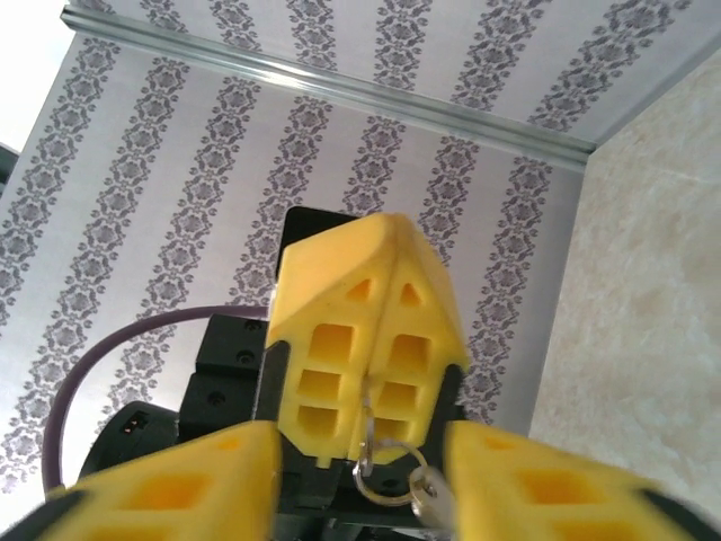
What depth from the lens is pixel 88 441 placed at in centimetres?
70.4

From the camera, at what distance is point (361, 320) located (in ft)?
0.34

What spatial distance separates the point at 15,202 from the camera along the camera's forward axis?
0.76 meters

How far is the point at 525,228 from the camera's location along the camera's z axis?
0.76 metres

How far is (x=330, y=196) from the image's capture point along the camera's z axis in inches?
30.18

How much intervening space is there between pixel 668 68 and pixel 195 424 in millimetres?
667

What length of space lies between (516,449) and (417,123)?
77.3cm

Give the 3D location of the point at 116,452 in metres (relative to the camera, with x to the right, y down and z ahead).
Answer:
(-0.108, 0.079, 0.195)

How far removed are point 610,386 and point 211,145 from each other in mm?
705

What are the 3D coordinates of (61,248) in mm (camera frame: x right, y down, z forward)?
(-510, -46, 748)

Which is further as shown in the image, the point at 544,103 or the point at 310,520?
the point at 544,103

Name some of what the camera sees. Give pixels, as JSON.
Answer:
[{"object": "key ring", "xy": [383, 475]}]

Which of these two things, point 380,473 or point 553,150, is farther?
point 553,150

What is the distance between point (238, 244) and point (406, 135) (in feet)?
1.14

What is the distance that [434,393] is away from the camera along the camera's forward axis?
0.11 m

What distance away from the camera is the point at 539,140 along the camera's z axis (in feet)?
2.48

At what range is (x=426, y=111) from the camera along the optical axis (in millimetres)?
769

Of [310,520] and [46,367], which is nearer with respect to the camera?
[310,520]
